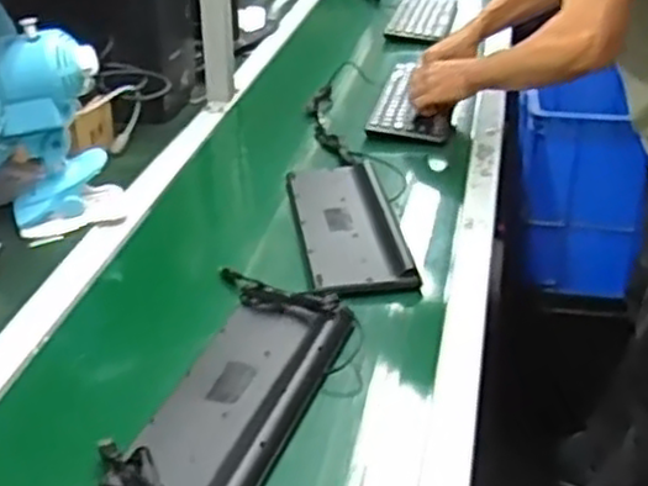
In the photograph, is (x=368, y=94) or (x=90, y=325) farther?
(x=368, y=94)

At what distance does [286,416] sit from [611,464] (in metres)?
0.904

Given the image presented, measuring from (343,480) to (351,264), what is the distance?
308mm

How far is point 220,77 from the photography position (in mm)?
1409

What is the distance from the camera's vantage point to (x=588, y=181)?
1.463 metres

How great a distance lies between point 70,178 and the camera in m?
1.076

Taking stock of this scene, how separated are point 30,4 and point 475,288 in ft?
2.646

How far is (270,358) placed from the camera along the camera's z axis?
2.830ft

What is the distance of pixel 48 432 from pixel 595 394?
1053 millimetres

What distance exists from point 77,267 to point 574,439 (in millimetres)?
1042

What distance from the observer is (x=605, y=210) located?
4.839 feet

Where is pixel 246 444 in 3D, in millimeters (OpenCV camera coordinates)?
(-66, 170, 745)

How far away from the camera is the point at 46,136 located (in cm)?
104.1

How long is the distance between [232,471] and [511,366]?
1089 millimetres

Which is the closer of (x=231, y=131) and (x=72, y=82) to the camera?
(x=72, y=82)

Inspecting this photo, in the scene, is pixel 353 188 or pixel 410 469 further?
pixel 353 188

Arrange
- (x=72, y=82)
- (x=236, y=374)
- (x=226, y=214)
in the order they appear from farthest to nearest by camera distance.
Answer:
(x=226, y=214) > (x=72, y=82) > (x=236, y=374)

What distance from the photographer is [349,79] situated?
1.451 meters

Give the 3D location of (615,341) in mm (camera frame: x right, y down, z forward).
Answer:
(534, 180, 1616)

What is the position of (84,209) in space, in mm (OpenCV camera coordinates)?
(-300, -43, 1096)

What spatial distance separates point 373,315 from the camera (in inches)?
36.05

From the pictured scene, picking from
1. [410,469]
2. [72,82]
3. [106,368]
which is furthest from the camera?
[106,368]

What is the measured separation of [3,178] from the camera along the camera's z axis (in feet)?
3.605
